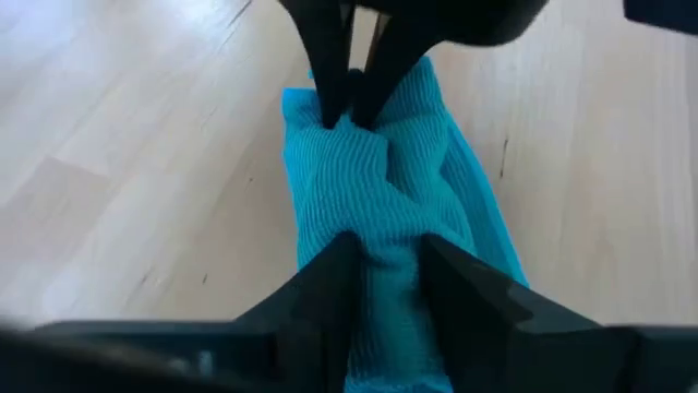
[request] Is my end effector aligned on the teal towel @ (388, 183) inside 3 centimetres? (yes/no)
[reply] Yes
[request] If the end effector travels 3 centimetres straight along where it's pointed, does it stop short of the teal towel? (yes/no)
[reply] No
